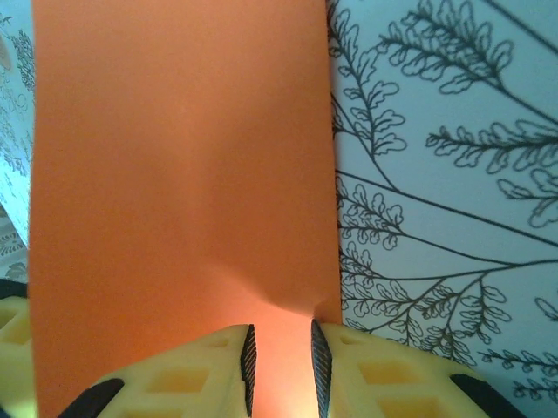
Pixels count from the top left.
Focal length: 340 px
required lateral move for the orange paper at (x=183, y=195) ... left
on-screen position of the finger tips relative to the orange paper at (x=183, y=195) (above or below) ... below
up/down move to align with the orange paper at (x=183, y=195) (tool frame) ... up: 0.033 m
